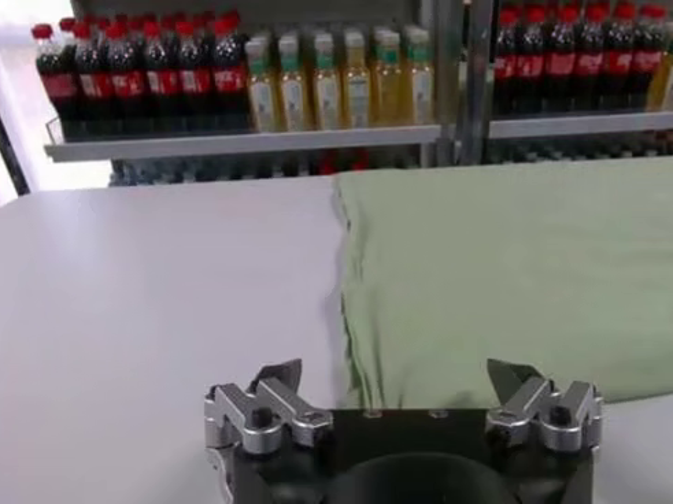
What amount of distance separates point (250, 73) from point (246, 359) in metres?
0.871

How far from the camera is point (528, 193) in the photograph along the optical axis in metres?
0.477

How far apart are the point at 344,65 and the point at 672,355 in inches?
36.47

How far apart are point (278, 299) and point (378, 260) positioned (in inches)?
3.56

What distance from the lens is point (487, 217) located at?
434mm

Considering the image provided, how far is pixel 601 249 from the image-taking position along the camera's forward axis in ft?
1.208

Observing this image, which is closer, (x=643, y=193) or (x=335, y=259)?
(x=335, y=259)

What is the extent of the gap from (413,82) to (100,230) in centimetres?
77.8

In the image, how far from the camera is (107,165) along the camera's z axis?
1642 millimetres

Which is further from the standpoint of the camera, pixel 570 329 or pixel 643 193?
pixel 643 193

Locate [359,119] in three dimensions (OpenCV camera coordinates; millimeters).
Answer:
(56, -304, 1046)

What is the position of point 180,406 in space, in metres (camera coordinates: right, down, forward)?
(-0.085, 0.085, 0.253)

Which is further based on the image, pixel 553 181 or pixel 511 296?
pixel 553 181

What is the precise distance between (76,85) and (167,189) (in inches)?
25.77

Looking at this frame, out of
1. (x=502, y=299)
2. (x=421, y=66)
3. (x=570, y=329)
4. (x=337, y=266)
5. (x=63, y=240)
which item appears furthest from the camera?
(x=421, y=66)

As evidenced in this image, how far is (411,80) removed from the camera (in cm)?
101.3

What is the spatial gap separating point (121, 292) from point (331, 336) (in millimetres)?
173

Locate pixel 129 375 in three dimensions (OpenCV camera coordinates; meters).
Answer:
(-0.123, 0.074, 0.276)

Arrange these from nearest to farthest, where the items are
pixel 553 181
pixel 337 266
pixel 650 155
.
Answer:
pixel 337 266
pixel 553 181
pixel 650 155

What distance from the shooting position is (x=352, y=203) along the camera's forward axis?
1.551 ft

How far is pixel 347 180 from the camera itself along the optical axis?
53.2cm

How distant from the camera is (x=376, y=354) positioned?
0.900 ft

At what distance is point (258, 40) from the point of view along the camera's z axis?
101.2cm
